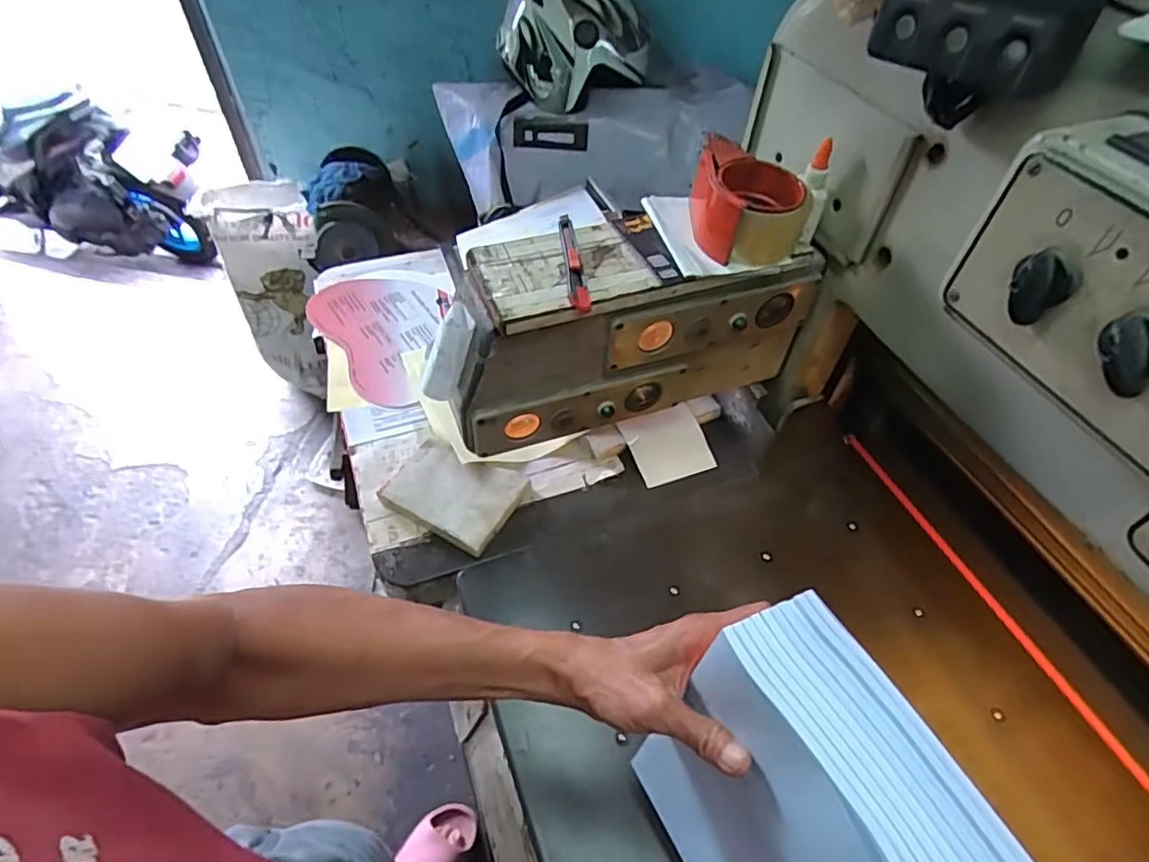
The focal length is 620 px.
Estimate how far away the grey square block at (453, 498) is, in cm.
73.1
